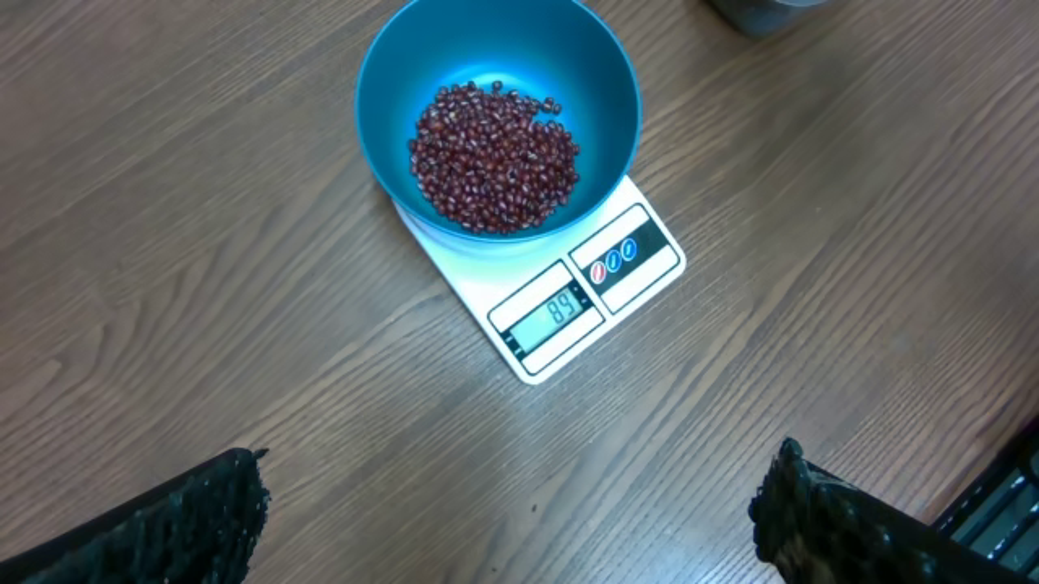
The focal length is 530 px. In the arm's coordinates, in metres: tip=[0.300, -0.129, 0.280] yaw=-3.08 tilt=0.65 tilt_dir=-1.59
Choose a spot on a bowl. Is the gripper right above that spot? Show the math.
Bowl: pixel (539, 46)
Going straight down, the gripper lands at: (493, 415)
Error right in the image ≈ 0.025 m
Error up in the image ≈ 0.248 m
Image right, in the arm's axes = (cos(yaw), sin(yaw)) = (cos(-3.08), sin(-3.08)) = (-0.998, -0.062)
Image up, in the arm's axes = (-sin(yaw), cos(yaw)) = (0.062, -0.998)
Move = error right · image right + error up · image up = 0.025 · (-0.998, -0.062) + 0.248 · (0.062, -0.998) = (-0.010, -0.249) m
New position = tip + move = (0.300, -0.129) + (-0.010, -0.249) = (0.290, -0.378) m
Length of the move = √((-0.010)² + (-0.249)²) = 0.249 m
Lined up (within 0.02 m)? 0.249 ≥ 0.02, so no
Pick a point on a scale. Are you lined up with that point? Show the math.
Scale: pixel (549, 289)
Going straight down, the gripper lands at: (493, 415)
Error right in the image ≈ 0.038 m
Error up in the image ≈ 0.089 m
Image right, in the arm's axes = (cos(yaw), sin(yaw)) = (cos(-3.08), sin(-3.08)) = (-0.998, -0.062)
Image up, in the arm's axes = (-sin(yaw), cos(yaw)) = (0.062, -0.998)
Move = error right · image right + error up · image up = 0.038 · (-0.998, -0.062) + 0.089 · (0.062, -0.998) = (-0.032, -0.091) m
New position = tip + move = (0.300, -0.129) + (-0.032, -0.091) = (0.268, -0.220) m
Length of the move = √((-0.032)² + (-0.091)²) = 0.096 m
Lined up (within 0.02 m)? 0.096 ≥ 0.02, so no
